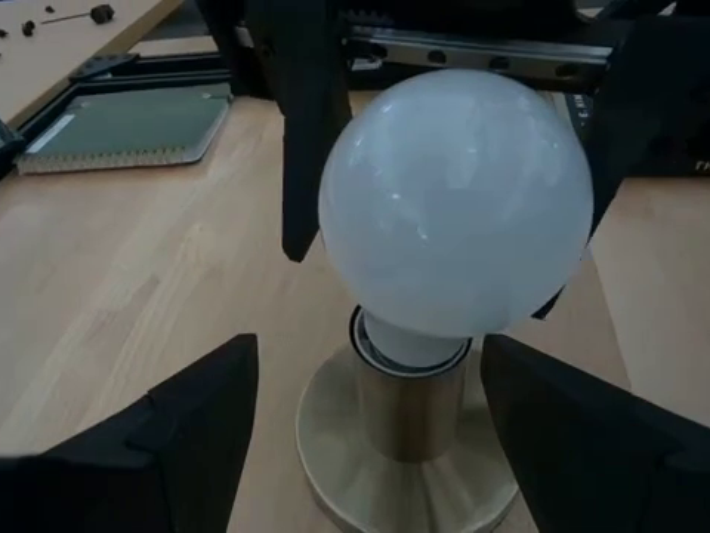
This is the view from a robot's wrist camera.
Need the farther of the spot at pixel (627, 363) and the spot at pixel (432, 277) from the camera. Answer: spot at pixel (627, 363)
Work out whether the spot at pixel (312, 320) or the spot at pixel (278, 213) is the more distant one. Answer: spot at pixel (278, 213)
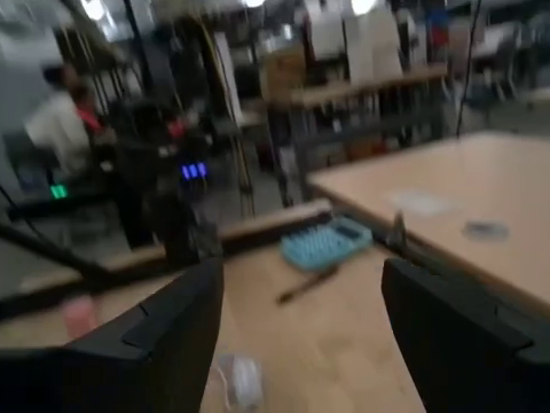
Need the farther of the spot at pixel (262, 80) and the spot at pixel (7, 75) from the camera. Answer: spot at pixel (7, 75)
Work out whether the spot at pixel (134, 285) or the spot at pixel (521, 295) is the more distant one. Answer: spot at pixel (134, 285)
